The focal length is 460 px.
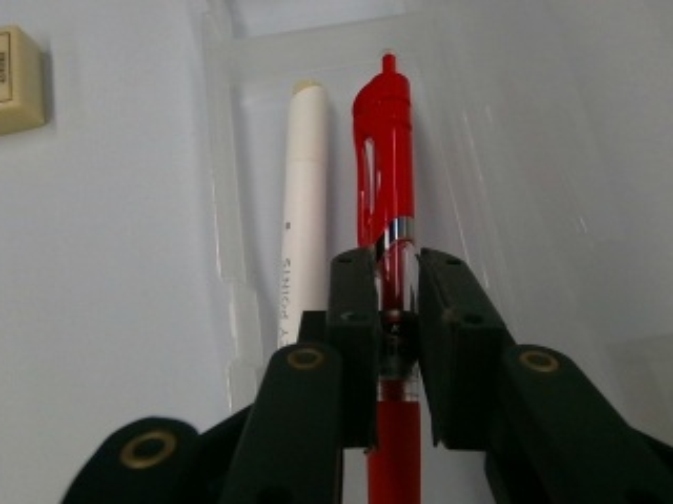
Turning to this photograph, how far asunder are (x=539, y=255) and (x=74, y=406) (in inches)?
5.72

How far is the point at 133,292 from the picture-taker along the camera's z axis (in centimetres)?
14.3

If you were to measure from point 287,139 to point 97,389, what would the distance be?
9.4 cm

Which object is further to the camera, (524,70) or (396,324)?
(524,70)

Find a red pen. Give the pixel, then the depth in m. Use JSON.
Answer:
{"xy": [383, 137], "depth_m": 0.097}

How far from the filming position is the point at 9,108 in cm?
14.9

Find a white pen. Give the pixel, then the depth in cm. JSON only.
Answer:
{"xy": [306, 200], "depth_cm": 13.3}

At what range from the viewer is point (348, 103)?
155 mm

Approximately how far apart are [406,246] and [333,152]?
0.068 metres

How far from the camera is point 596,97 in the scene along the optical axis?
15.0cm

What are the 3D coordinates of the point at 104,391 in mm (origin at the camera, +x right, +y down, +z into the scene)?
(-68, 41, 135)

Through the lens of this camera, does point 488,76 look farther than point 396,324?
Yes

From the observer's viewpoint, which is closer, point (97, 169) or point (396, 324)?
point (396, 324)

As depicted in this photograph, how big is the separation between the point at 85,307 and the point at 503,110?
148mm

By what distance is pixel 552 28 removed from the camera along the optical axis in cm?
15.8

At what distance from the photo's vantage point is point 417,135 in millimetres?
151

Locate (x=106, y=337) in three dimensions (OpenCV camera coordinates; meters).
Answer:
(-0.069, 0.026, 0.140)

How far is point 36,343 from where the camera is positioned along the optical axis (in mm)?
140

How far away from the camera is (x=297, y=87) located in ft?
0.474
